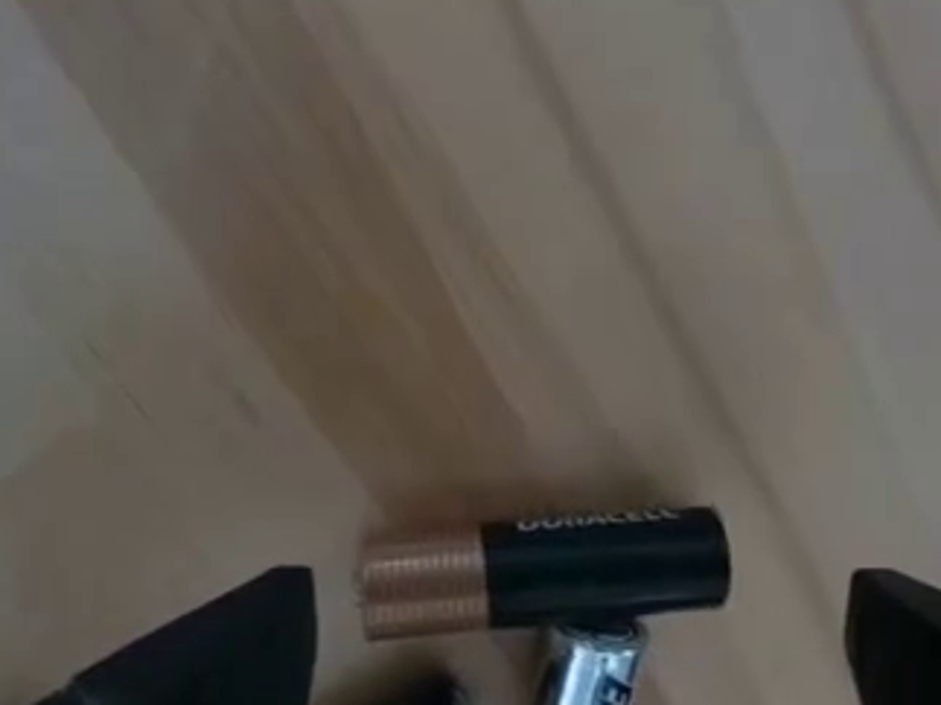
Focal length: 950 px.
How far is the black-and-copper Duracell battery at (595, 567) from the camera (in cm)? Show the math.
Physical size: about 4.8 cm
Edge pixels: (359, 585), (728, 557)
Size in the image = sqrt((728 - 359)^2 + (585 - 557)^2) = 370 px
Distance = focal length * physical size / size in the image = 950 * 4.8 / 370 = 12.3 cm
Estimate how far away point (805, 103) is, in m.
0.12
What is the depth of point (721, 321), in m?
0.13
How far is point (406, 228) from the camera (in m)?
0.12
